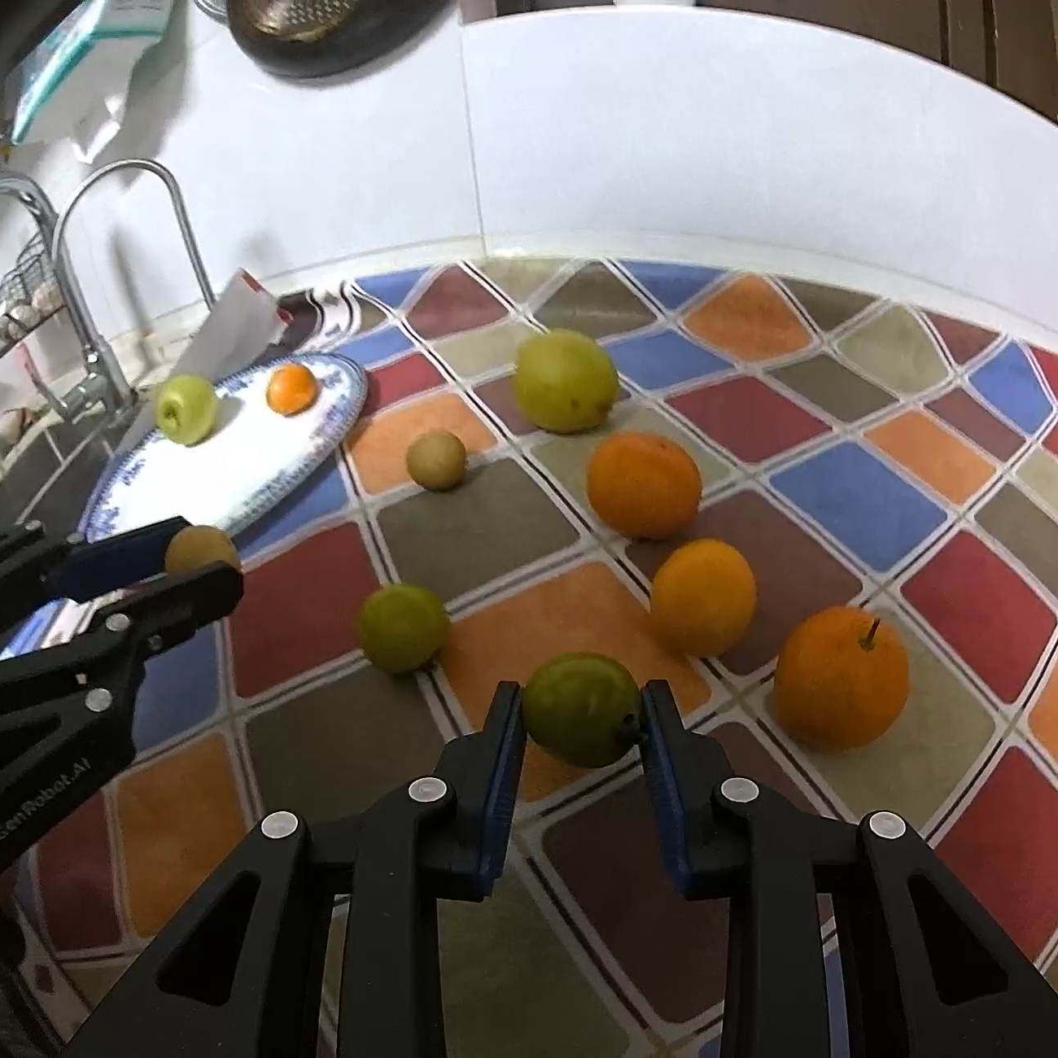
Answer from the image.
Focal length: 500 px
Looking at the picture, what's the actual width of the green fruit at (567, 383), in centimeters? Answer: Looks like 4.8 centimeters.
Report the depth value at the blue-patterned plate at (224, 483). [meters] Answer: Maybe 0.234 meters.
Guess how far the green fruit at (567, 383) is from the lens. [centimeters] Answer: About 21.0 centimeters from the camera.
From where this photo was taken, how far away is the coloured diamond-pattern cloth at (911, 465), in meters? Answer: The depth is 0.217 meters.
